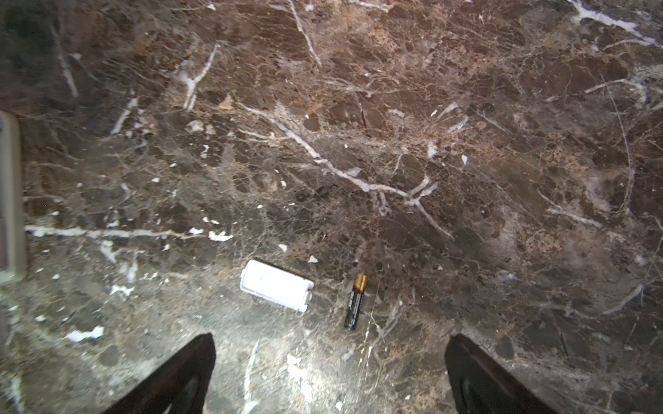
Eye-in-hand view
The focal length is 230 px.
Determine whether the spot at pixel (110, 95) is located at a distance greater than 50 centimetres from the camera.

no

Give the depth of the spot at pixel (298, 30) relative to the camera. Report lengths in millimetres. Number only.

235

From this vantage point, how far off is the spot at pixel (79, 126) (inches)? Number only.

9

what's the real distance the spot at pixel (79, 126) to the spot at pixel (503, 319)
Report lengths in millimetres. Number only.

422

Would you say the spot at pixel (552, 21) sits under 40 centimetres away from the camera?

yes

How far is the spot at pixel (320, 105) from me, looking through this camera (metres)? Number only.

0.22

